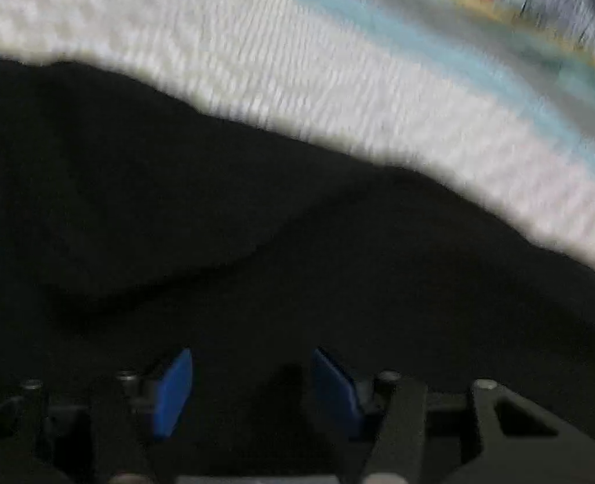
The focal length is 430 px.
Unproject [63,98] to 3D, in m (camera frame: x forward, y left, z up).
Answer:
(0.170, 0.106, 0.067)

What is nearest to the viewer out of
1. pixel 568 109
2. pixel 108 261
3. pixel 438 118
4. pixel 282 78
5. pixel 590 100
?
pixel 108 261

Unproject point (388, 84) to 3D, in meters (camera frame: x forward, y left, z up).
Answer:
(0.397, -0.090, 0.153)

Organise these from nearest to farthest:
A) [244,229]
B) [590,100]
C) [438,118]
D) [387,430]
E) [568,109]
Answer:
[387,430], [244,229], [438,118], [568,109], [590,100]

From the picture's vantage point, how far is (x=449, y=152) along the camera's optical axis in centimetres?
37.9

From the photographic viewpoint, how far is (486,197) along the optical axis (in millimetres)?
363

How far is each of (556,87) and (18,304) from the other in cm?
85.3

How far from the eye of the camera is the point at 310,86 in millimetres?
335

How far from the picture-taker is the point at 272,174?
20.8 centimetres

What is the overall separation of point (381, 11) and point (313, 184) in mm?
397

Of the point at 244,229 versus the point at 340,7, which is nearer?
the point at 244,229

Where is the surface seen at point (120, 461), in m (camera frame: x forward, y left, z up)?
(0.061, 0.029, -0.036)

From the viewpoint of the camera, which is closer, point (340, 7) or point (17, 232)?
point (17, 232)

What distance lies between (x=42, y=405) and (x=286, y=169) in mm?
162

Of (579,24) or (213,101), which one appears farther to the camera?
(579,24)

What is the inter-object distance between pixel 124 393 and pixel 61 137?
0.130m

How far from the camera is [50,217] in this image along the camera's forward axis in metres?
0.151

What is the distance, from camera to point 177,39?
29.1cm

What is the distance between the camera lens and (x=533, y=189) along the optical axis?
0.404 meters

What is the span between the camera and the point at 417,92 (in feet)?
1.363

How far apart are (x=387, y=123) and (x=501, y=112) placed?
0.215 meters

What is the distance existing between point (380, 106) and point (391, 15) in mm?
222

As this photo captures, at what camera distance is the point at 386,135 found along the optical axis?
1.142ft
